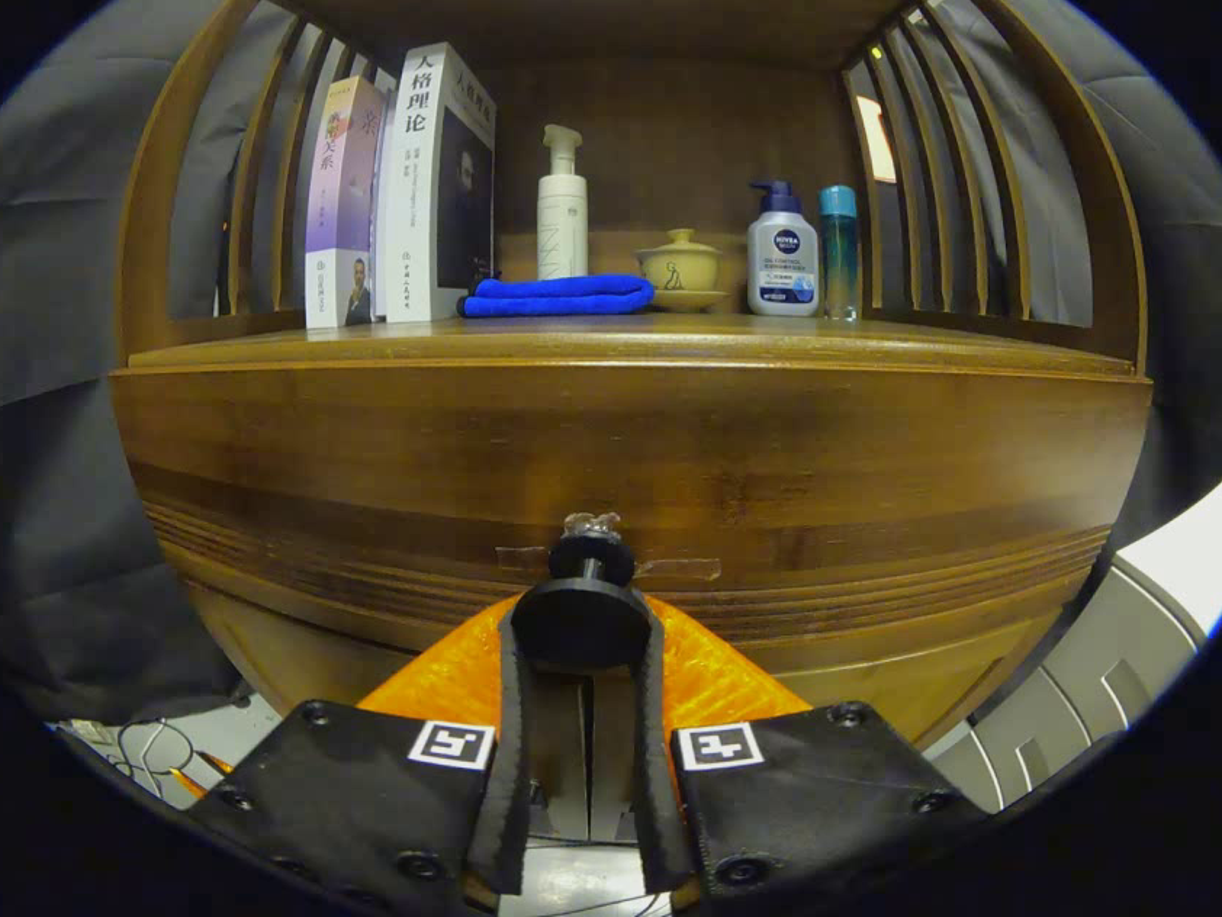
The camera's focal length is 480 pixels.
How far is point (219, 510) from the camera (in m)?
0.175
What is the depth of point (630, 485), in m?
0.146
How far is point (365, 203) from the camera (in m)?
0.302
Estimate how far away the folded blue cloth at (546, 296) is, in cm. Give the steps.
Actual span ≈ 13.7 cm
Edges: (461, 299), (653, 293)
Apparent span = √((653 - 461)² + (299 - 293)²) = 192 px
Depth = focal length × actual span / apparent span = 480 × 13.7 / 192 = 34.2 cm
